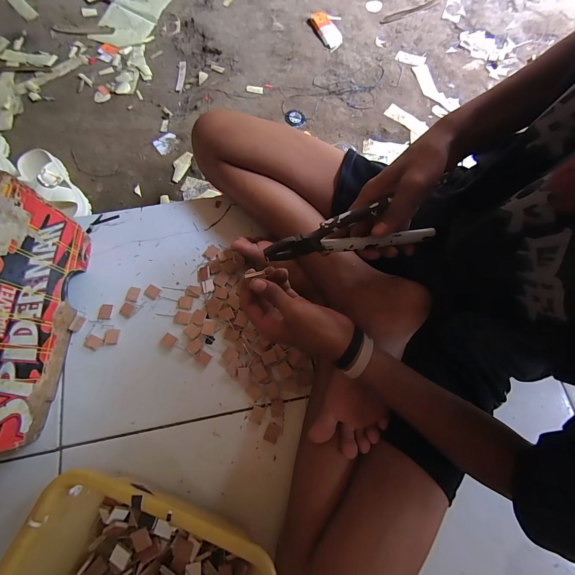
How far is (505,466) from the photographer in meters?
0.30

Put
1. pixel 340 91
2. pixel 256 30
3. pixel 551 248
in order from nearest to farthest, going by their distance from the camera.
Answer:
pixel 551 248, pixel 340 91, pixel 256 30

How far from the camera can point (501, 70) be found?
2.566ft

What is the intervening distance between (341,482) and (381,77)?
0.95 meters

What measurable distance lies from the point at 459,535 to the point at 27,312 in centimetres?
68.4

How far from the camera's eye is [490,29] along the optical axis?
81.7 centimetres

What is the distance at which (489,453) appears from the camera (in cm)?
30.5

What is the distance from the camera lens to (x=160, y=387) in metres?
0.45

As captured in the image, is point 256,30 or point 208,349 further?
point 256,30

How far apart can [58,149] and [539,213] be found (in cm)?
97.4

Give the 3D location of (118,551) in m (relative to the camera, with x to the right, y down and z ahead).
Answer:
(-0.213, 0.334, 0.362)

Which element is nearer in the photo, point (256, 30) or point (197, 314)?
point (197, 314)

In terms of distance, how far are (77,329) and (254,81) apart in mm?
753

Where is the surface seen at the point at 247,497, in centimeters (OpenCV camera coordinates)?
(-5.6, 29.6, 40.3)

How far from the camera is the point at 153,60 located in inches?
34.53

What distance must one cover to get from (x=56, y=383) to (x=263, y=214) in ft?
1.37

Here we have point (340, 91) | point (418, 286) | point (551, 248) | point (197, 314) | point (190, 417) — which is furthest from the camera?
point (340, 91)

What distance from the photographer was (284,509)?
1.288ft

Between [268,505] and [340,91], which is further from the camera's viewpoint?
[340,91]

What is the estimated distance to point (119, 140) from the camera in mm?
752

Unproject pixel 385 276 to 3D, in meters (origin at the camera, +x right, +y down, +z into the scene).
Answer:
(0.133, -0.015, 0.387)

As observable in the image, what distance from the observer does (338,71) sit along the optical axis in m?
0.79

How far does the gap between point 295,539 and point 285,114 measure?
85.2 cm
